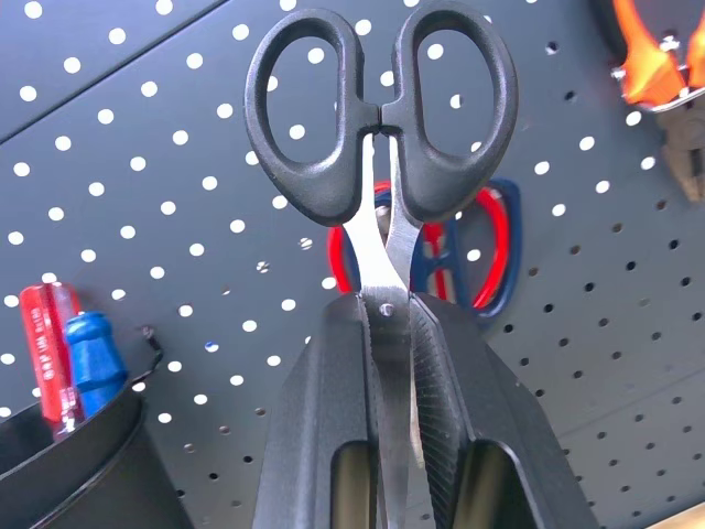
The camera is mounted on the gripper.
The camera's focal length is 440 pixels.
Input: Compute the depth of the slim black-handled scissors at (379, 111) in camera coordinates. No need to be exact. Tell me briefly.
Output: Approximately 4 in.
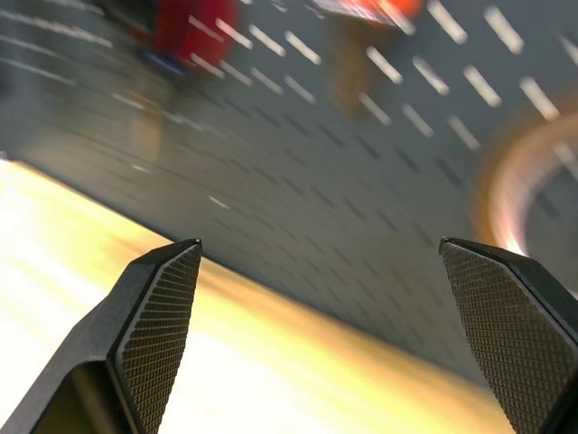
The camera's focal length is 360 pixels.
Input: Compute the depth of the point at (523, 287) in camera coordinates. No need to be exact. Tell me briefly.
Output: Approximately 3 in.
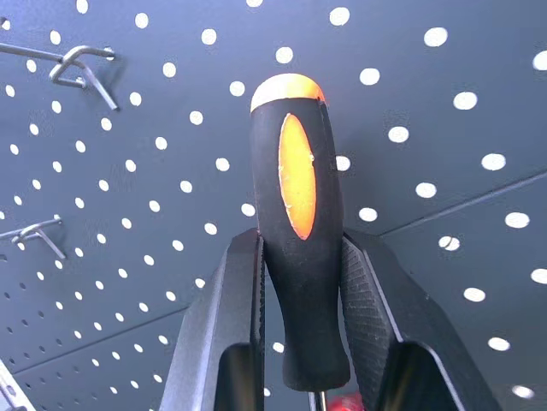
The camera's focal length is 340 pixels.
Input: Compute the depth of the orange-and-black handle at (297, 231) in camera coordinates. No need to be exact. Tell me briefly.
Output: Approximately 3 in.
